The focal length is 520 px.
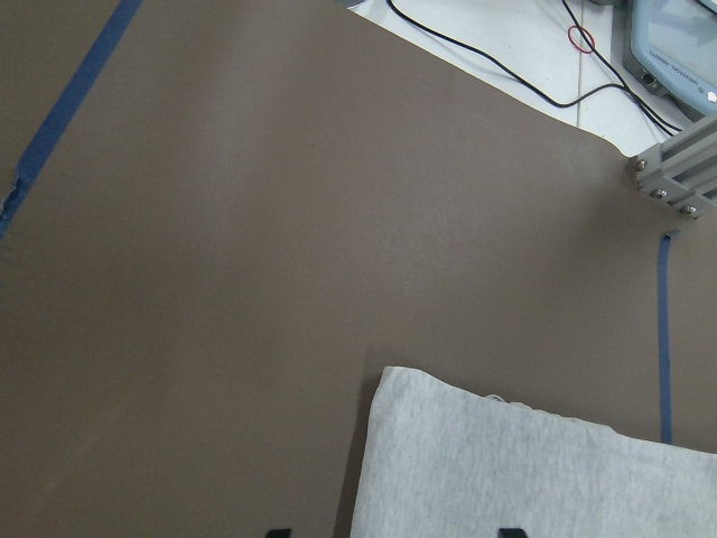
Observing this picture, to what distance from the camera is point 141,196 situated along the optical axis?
257mm

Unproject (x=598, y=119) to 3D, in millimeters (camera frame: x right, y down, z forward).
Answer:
(277, -177, 602)

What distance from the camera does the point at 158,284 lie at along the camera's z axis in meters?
0.246

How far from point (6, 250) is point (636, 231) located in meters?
0.400

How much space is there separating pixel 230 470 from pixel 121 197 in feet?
0.455

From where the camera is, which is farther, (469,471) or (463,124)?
(463,124)

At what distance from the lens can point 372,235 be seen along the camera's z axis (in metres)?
0.302

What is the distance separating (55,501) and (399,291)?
0.614 feet

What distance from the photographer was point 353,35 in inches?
13.76

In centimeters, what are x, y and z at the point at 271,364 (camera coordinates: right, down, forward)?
(-4.3, 4.5, 25.4)

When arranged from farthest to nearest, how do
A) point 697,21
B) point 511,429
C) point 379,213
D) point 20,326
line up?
point 697,21 → point 379,213 → point 511,429 → point 20,326

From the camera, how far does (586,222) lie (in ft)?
1.231

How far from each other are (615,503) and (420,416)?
137 millimetres

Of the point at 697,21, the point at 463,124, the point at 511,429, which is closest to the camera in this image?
the point at 511,429

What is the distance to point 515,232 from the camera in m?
0.346

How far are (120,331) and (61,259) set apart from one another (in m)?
0.042

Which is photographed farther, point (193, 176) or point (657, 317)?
point (657, 317)

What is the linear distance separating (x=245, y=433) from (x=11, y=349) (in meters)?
0.104

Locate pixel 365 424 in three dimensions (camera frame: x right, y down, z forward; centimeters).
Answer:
(0.3, 7.7, 26.3)

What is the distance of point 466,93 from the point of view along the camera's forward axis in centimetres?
37.3

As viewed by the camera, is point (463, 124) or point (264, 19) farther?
point (463, 124)

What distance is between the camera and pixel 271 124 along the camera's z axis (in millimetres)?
301

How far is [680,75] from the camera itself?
2.110 ft
